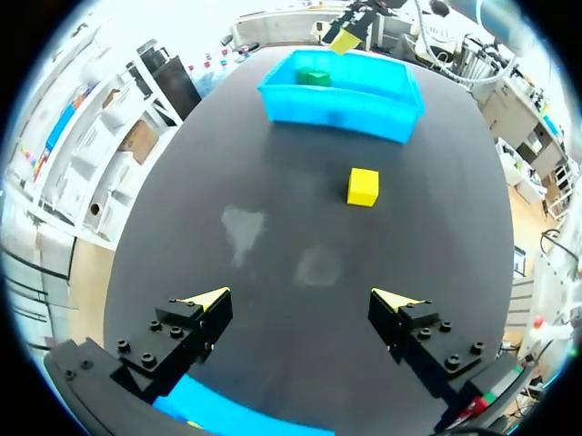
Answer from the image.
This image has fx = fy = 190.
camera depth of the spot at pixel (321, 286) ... 19.1 centimeters.
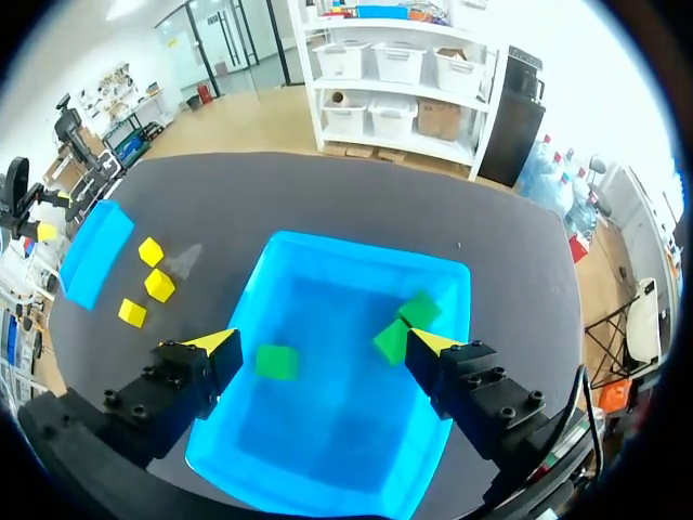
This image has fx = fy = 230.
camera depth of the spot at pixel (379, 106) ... 116.0 centimeters.
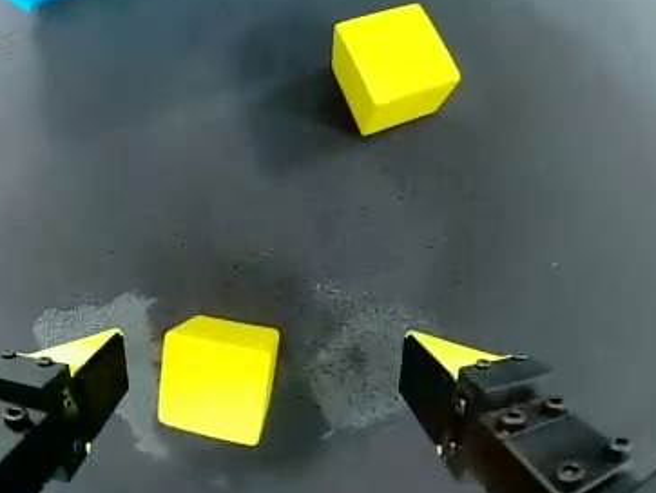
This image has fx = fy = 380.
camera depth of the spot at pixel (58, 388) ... 6.2 centimeters.
